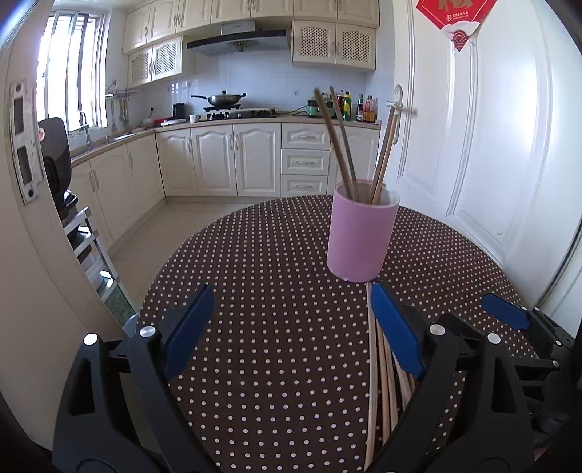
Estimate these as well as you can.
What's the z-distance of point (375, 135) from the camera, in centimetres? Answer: 162.6 cm from the camera.
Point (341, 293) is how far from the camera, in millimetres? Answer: The camera is 260 mm from point (341, 293).
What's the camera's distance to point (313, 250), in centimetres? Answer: Somewhere near 33.2 cm.
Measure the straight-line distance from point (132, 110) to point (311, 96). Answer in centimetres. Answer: Approximately 195.8 cm.
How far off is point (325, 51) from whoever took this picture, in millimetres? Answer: I'd estimate 1496 mm.
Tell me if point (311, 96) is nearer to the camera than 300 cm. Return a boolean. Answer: true
